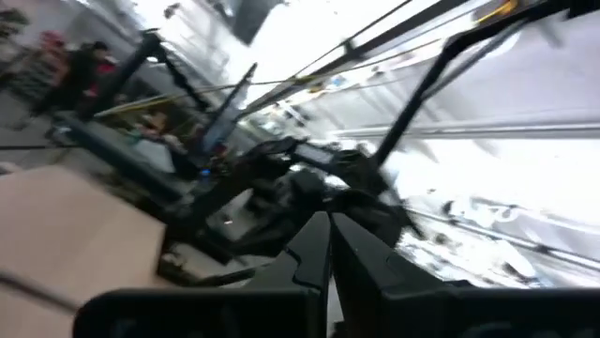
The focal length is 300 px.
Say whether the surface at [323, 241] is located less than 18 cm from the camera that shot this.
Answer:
yes
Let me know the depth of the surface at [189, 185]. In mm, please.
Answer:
roughly 1152 mm
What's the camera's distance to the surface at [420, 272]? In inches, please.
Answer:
roughly 2.5 in
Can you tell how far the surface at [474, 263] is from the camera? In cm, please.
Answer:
roughly 366.2 cm
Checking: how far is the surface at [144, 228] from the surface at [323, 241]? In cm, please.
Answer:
roughly 47.1 cm
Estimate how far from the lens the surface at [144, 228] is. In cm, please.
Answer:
roughly 47.1 cm
